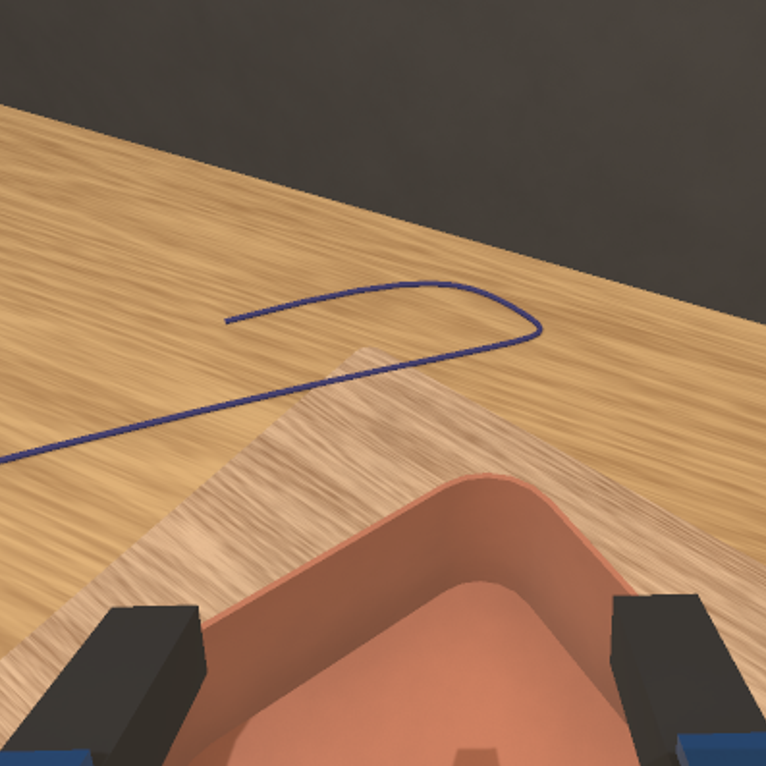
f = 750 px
1. Please report the left/right offset of the surface at 321,620 from the gripper. Roughly is fine.
left: 5 centimeters
2. Side offset from my fingertips to the surface at 344,440? Roughly is fine.
left: 5 centimeters
3. How far ahead of your fingertips is the bin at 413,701, counting only the way the gripper faces? Roughly is fine.
about 15 centimeters
4. would 11 centimeters of forward travel leave the gripper short of the surface at 321,620
(yes/no)
yes
5. How far forward along the gripper's pointing direction does the surface at 344,440 sit relative to the gripper's fingertips? Roughly is fine.
about 27 centimeters
